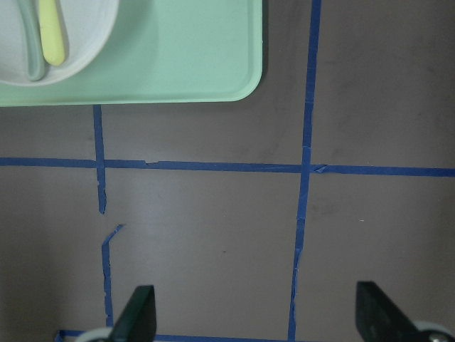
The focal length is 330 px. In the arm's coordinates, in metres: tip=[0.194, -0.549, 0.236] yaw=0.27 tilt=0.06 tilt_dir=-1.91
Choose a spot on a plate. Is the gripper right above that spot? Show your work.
Plate: at (89, 19)
Spot straight below the gripper: (247, 190)
Offset right in the image ≈ -0.166 m
Offset up in the image ≈ 0.193 m
Image right, in the arm's axes = (cos(yaw), sin(yaw)) = (cos(0.27), sin(0.27)) = (0.964, 0.267)
Image up, in the arm's axes = (-sin(yaw), cos(yaw)) = (-0.267, 0.964)
Move = offset right × image right + offset up × image up = -0.166 × (0.964, 0.267) + 0.193 × (-0.267, 0.964) = (-0.212, 0.142) m
Target = tip + move = (0.194, -0.549) + (-0.212, 0.142) = (-0.018, -0.407) m
Length of the move = √((-0.212)² + 0.142²) = 0.255 m
Lined up (within 0.02 m)? 0.255 ≥ 0.02, so no
